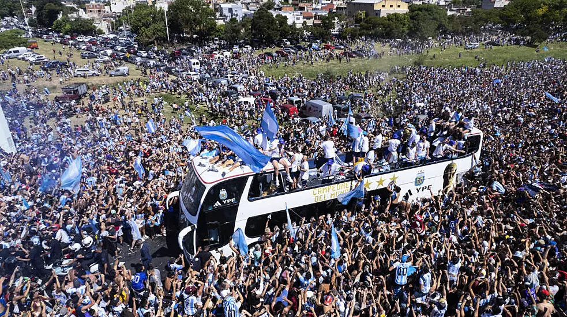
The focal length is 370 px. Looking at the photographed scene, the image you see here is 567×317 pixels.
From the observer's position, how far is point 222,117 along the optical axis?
2639 cm

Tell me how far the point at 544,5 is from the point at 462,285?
8640 cm

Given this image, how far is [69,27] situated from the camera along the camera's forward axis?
75.5 meters

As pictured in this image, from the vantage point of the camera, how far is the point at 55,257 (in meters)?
9.80

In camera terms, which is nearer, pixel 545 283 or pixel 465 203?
pixel 545 283

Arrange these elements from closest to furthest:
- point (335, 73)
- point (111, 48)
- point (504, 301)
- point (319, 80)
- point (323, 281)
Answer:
point (504, 301)
point (323, 281)
point (319, 80)
point (335, 73)
point (111, 48)

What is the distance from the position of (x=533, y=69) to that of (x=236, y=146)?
3844 centimetres

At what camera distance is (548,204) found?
10977mm

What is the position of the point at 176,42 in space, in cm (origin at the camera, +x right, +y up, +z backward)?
(-1849, 2004, -6366)

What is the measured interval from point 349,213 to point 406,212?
1684 mm

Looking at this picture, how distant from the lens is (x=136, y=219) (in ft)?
37.6

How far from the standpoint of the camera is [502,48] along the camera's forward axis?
201ft

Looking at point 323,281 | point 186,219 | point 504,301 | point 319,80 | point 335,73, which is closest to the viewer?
point 504,301

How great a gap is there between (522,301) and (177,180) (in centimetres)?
1141

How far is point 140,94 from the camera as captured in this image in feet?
101

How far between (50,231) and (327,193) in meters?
7.83

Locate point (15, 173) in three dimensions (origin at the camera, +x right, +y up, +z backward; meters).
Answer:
(-11.20, -0.61, -15.34)

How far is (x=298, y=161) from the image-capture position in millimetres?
10141

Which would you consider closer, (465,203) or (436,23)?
(465,203)

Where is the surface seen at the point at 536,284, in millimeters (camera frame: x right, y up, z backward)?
(4918, -2453, -7152)

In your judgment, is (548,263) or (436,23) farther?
(436,23)

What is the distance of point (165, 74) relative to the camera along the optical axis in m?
38.2

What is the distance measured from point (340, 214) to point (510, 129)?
14135mm
